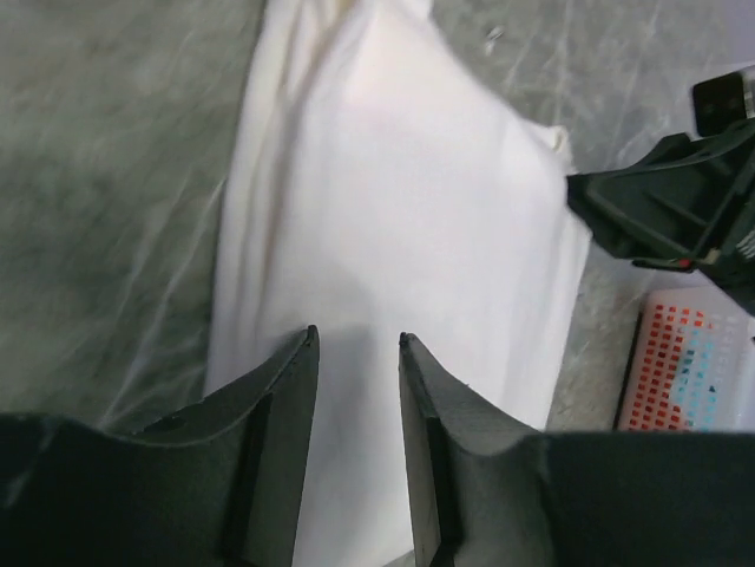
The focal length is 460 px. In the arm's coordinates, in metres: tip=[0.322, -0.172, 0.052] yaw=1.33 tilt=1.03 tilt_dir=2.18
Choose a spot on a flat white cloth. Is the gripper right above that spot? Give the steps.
Flat white cloth: pixel (389, 201)
Going straight down, the gripper lands at: (321, 330)
Offset right in the image ≈ 0.033 m
Offset up in the image ≈ 0.044 m
Image right, in the arm's axes = (cos(yaw), sin(yaw)) = (cos(1.33), sin(1.33)) = (0.238, 0.971)
Image up, in the arm's axes = (-sin(yaw), cos(yaw)) = (-0.971, 0.238)
Move = offset right × image right + offset up × image up = 0.033 × (0.238, 0.971) + 0.044 × (-0.971, 0.238) = (-0.035, 0.043) m
Goal = tip + move = (0.322, -0.172) + (-0.035, 0.043) = (0.287, -0.129) m
Length of the move = √((-0.035)² + 0.043²) = 0.055 m
Lined up (within 0.02 m)? 0.055 ≥ 0.02, so no
